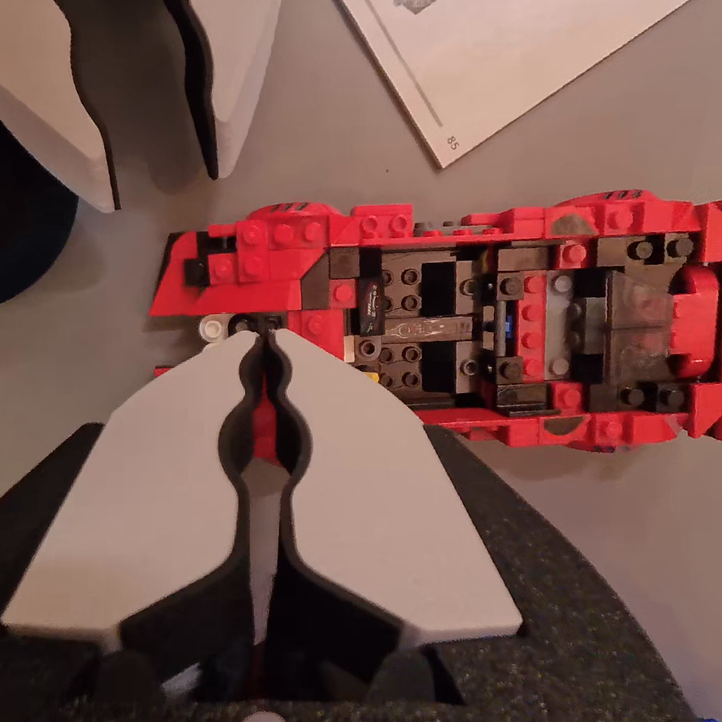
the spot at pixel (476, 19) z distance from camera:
169 mm
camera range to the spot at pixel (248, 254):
142 mm
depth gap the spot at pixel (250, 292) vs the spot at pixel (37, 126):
38 mm
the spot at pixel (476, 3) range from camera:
168 mm
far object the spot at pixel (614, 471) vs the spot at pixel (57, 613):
the spot at pixel (614, 471)
